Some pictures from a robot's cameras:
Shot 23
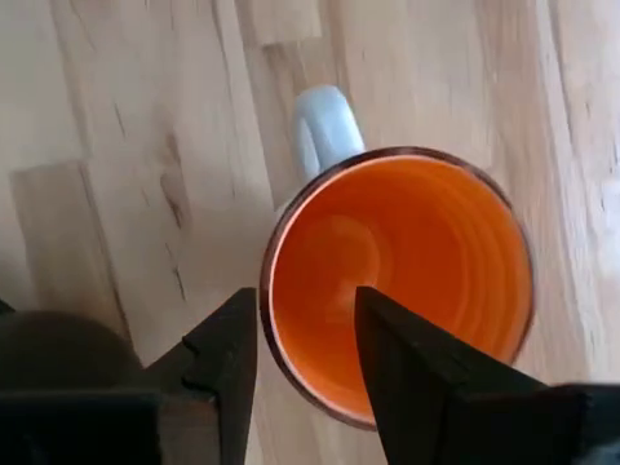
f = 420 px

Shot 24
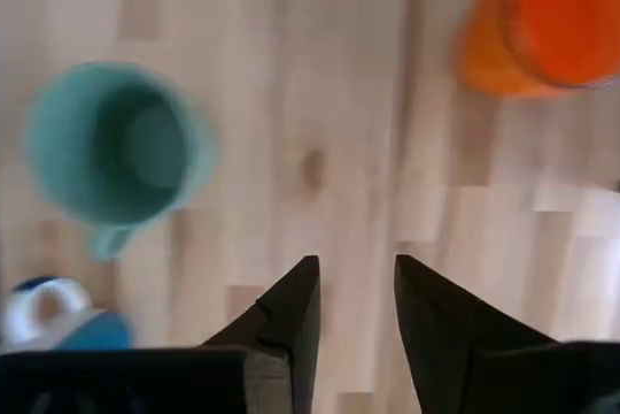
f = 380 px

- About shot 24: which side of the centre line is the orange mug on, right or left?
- Right.
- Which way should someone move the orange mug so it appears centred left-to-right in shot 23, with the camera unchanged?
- Left.
